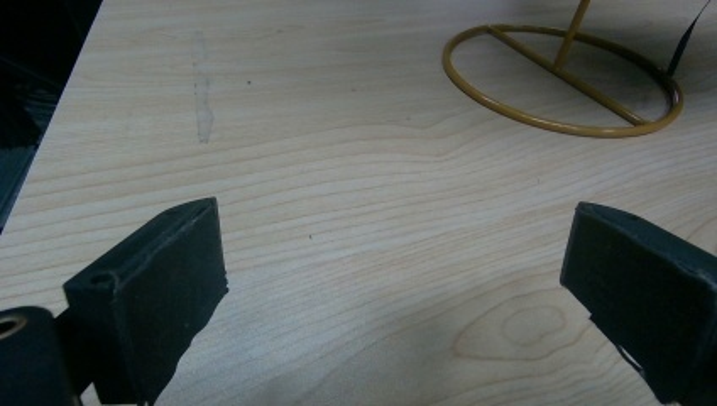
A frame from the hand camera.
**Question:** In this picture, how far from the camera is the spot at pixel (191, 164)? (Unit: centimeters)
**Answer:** 19.0 centimeters

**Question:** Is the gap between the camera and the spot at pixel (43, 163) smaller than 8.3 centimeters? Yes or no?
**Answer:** No

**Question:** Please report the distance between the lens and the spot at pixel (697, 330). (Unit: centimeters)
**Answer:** 6.0 centimeters

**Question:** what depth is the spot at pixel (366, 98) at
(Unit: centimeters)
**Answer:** 24.3 centimeters

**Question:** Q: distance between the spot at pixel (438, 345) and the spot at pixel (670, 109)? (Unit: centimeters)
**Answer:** 24.7 centimeters

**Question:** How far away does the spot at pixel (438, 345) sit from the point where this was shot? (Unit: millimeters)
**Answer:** 126 millimeters

